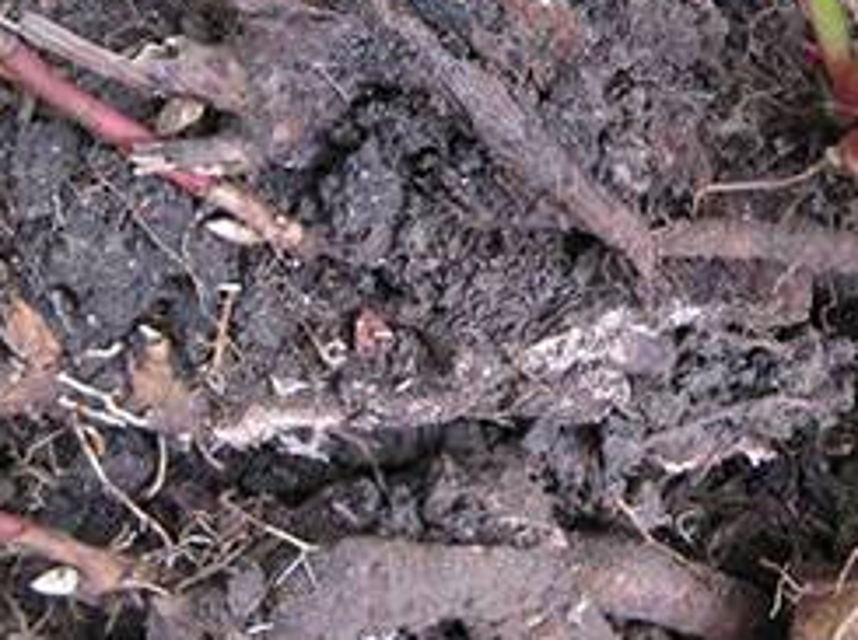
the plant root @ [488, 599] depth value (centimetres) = 71.3
